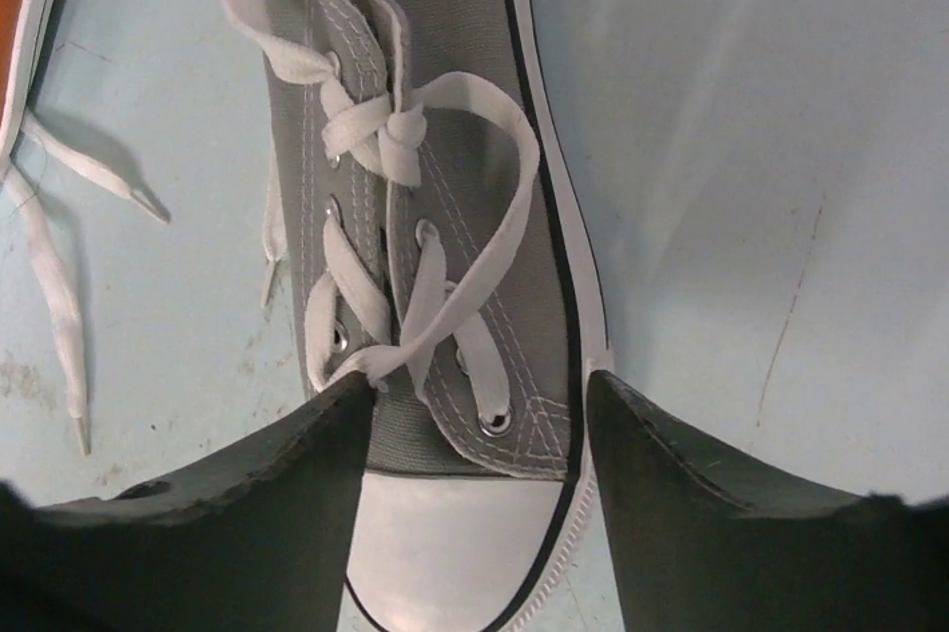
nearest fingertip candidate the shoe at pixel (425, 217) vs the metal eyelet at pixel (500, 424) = metal eyelet
